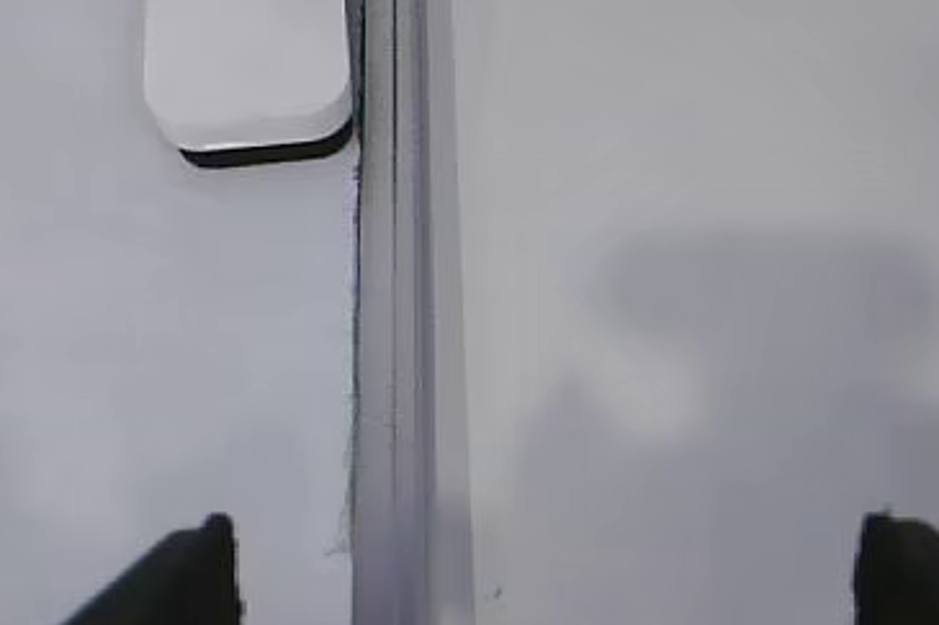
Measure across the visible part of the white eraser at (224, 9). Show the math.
Physical size ~ 6.2 cm
Edge pixels: (147, 9), (346, 9)
Size in the image = 346 - 147 = 199 px
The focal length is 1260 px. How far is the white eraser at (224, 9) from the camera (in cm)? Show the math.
Distance = focal length * physical size / size in the image = 1260 * 6.2 / 199 = 39.3 cm
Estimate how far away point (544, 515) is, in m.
0.34
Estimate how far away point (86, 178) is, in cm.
39.6
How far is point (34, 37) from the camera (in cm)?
43.4
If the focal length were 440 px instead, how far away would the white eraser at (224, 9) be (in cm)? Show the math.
Distance = focal length * physical size / size in the image = 440 * 6.2 / 199 = 13.7 cm
